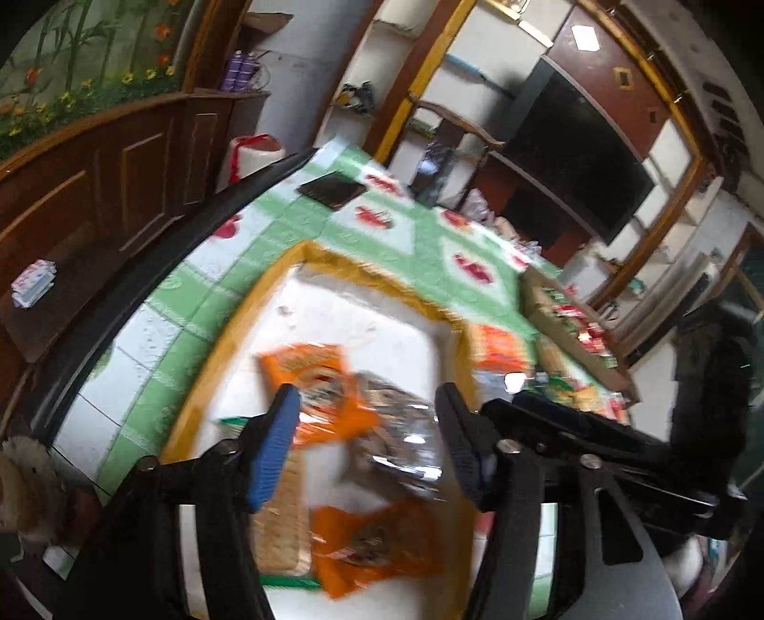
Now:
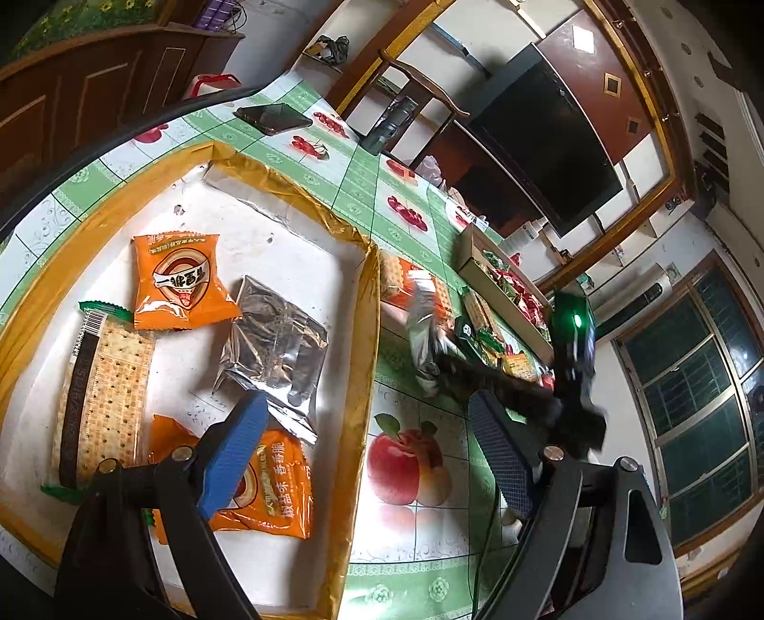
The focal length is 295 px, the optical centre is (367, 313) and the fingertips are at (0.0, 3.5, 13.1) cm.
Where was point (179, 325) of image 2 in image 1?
[327, 434]
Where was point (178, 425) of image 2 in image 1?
[342, 512]
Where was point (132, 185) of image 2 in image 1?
[247, 306]
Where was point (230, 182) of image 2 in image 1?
[325, 278]
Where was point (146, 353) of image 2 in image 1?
[299, 458]
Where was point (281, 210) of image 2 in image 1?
[376, 299]
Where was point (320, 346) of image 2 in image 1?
[433, 423]
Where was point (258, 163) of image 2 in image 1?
[350, 260]
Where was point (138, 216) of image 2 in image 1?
[254, 329]
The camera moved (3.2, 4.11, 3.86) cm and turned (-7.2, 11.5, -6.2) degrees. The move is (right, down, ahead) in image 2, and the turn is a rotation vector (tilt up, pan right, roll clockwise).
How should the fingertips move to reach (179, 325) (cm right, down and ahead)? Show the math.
Match in image 1: (327, 434)
Lens distortion: too large to triangulate
Depth by eye ≈ 13.6 cm
Right of the camera ≈ -10.2 cm
Down from the camera ≈ 0.7 cm
Offset = (right, down, depth) - fingertips = (-10.2, 0.7, 13.6) - (0.0, 3.5, 13.1) = (-10.2, -2.8, 0.5) cm
If I closed now, would that point be between the fingertips? no
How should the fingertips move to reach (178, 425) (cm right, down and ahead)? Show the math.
Match in image 1: (342, 512)
Lens distortion: too large to triangulate
Depth by eye ≈ 11.1 cm
Right of the camera ≈ -8.9 cm
Down from the camera ≈ 5.3 cm
Offset = (right, down, depth) - fingertips = (-8.9, 5.3, 11.1) - (0.0, 3.5, 13.1) = (-8.9, 1.8, -2.0) cm
If I closed now, would that point be between the fingertips? no
